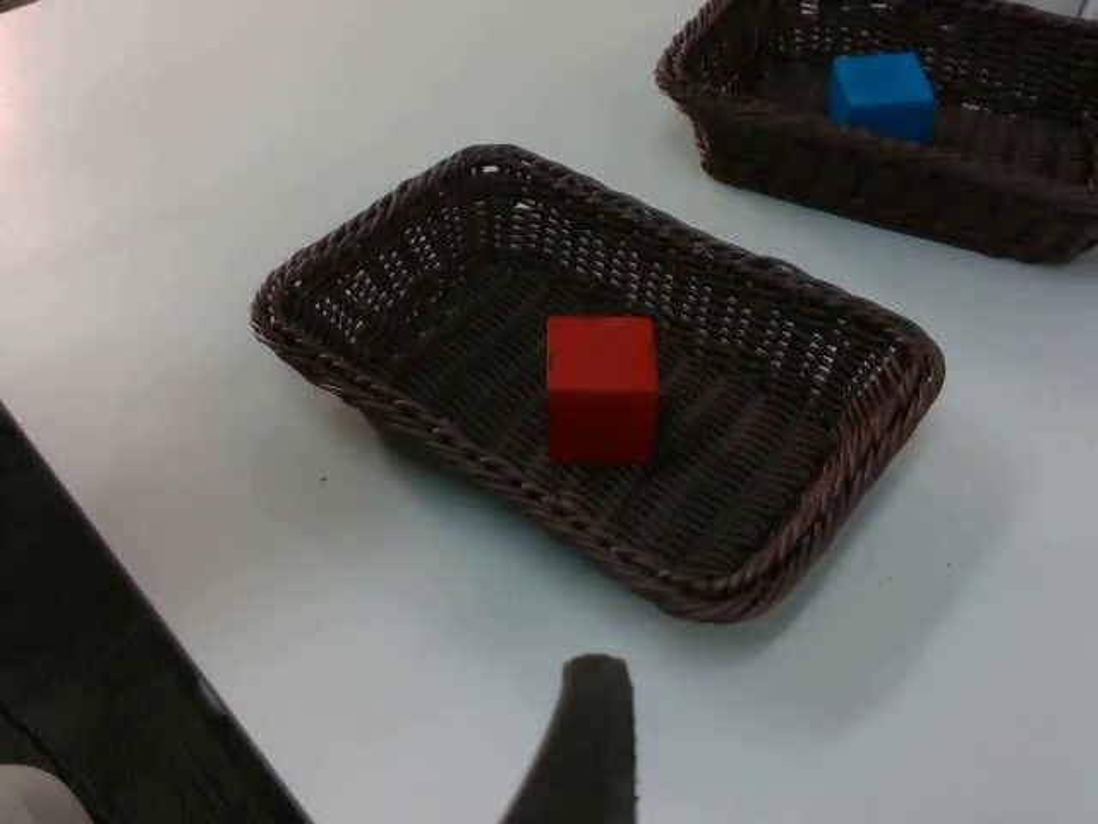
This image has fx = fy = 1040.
| the red cube at pixel (601,368) width | 0.048 m |
| more distant: the blue cube at pixel (882,93) or the red cube at pixel (601,368) | The blue cube |
| distance from the blue cube at pixel (882,93) to the red cube at pixel (601,368) | 0.276 m |
